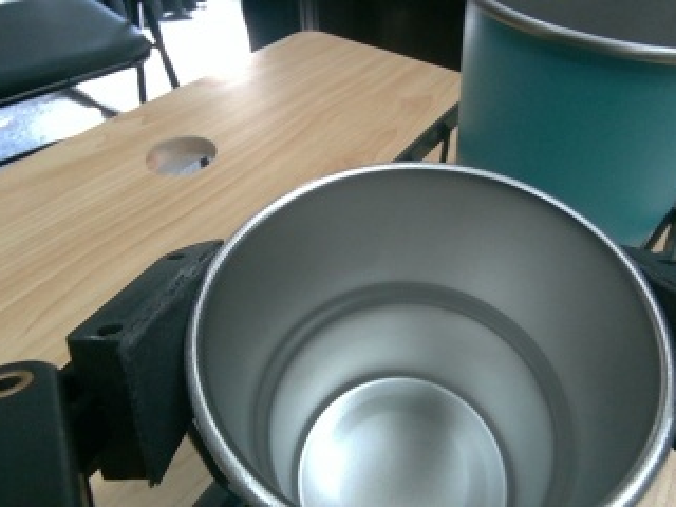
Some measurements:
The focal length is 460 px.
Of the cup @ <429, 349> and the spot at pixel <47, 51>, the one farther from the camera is the spot at pixel <47, 51>.
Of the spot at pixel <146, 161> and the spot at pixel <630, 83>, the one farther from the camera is the spot at pixel <146, 161>.
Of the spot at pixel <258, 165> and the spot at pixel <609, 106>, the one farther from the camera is the spot at pixel <258, 165>.
